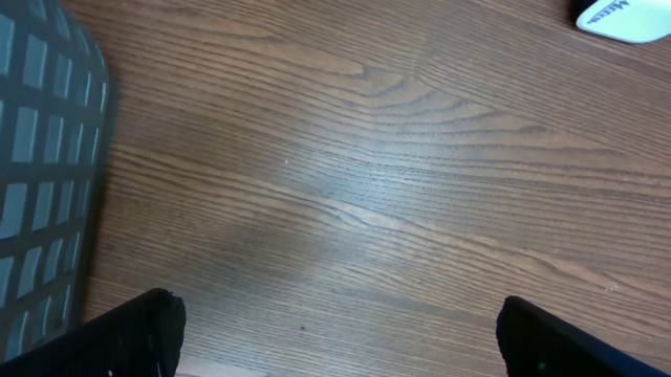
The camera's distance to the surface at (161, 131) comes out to 28.2 centimeters.
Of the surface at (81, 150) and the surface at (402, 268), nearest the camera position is the surface at (81, 150).
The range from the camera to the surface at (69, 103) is 19.3 centimeters.
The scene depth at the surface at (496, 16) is 31.8 centimeters.
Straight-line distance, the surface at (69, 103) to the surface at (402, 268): 27.2 centimeters.
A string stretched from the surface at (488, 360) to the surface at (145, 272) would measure 32.4 centimeters.
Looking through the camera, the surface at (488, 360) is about 32.7 centimeters away.
